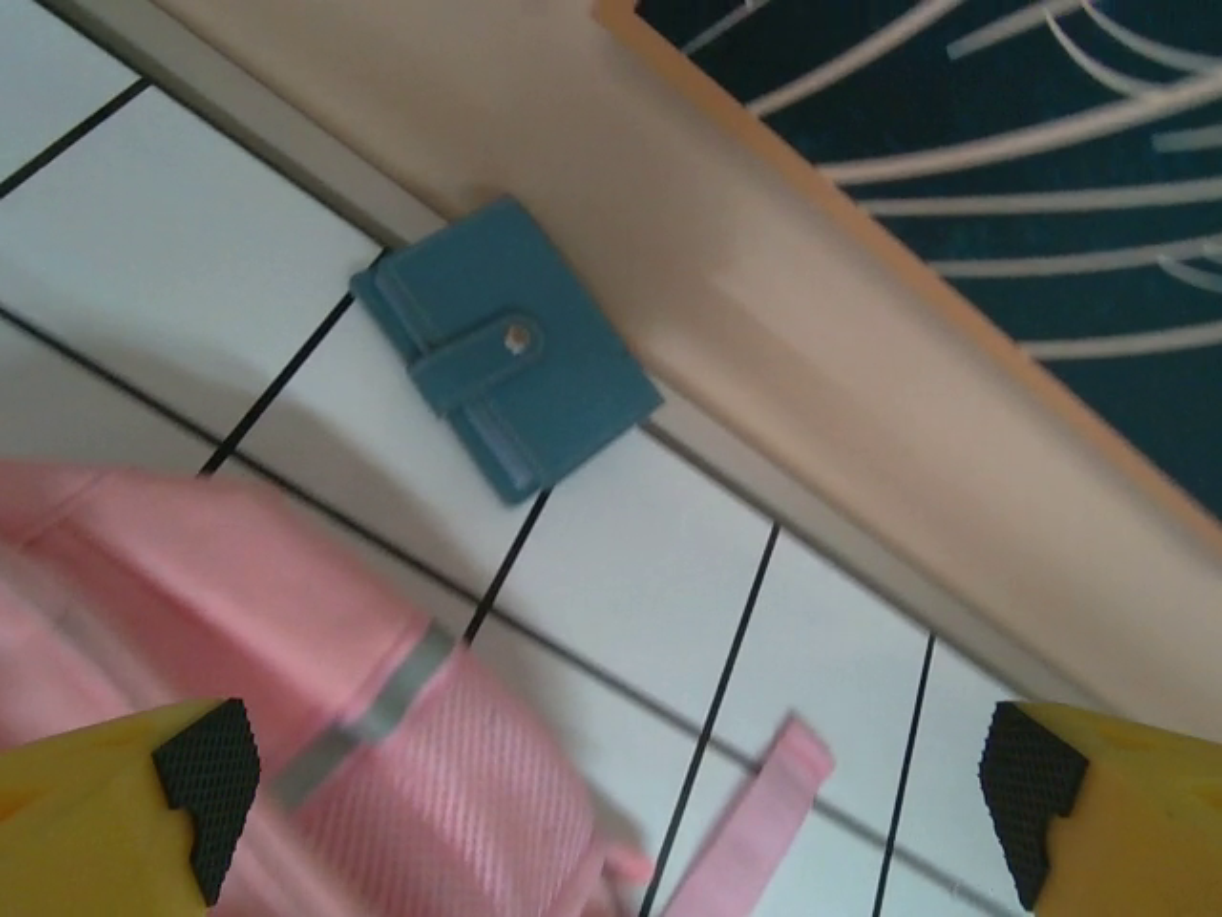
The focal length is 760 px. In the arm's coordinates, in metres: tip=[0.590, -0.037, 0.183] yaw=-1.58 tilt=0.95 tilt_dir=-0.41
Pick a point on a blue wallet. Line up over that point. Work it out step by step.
Blue wallet: pixel (506, 344)
Spot straight below the gripper: (387, 753)
Gap right in the picture ≈ 0.034 m
Gap up in the picture ≈ 0.143 m
Picture right, in the arm's axes = (cos(yaw), sin(yaw)) = (cos(-1.58), sin(-1.58)) = (-0.009, -1.000)
Picture up, in the arm's axes = (-sin(yaw), cos(yaw)) = (1.000, -0.009)
Move = gap right × picture right + gap up × picture up = 0.034 × (-0.009, -1.000) + 0.143 × (1.000, -0.009) = (0.143, -0.035) m
Goal = tip + move = (0.590, -0.037) + (0.143, -0.035) = (0.733, -0.072) m
Distance to move = √(0.143² + (-0.035)²) = 0.147 m
Lined up to begin with (within 0.02 m)? 0.147 ≥ 0.02, so no
